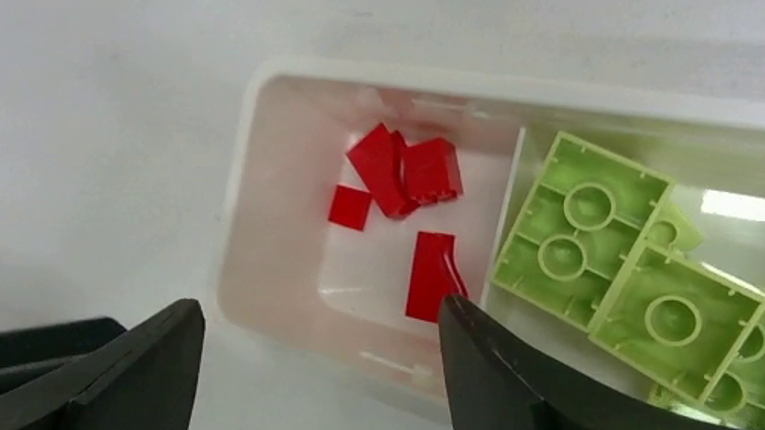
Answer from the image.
| the tiny red lego at pixel 432,173 lateral offset from the gripper axis | 38 millimeters right |
| the tiny red lego at pixel 432,173 along-axis offset from fingertips | 74 millimeters |
